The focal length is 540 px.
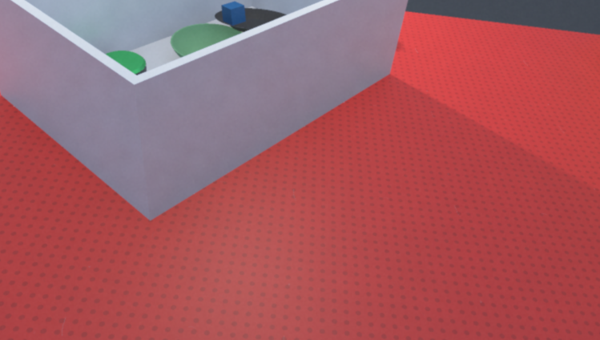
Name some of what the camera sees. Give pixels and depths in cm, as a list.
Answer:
- block [233,13]: 105.0 cm

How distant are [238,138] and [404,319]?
1.156ft

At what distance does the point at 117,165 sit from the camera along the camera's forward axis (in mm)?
734

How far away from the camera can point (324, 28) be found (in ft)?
2.746

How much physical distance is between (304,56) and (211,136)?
19.8 centimetres

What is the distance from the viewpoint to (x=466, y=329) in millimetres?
665

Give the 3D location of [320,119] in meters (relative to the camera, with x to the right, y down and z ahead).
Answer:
(0.037, -0.090, 0.965)

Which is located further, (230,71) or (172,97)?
(230,71)

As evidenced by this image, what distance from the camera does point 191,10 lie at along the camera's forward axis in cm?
113.4

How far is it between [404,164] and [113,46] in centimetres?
59.0

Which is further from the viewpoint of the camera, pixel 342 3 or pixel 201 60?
pixel 342 3

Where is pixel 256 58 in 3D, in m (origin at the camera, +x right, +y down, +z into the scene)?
(-0.060, -0.153, 0.746)

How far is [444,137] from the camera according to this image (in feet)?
3.163

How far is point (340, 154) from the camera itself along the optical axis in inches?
35.32

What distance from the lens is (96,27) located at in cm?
98.2

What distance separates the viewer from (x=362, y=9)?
2.942 feet

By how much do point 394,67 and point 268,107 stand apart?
1.341 feet

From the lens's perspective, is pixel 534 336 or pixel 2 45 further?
pixel 2 45
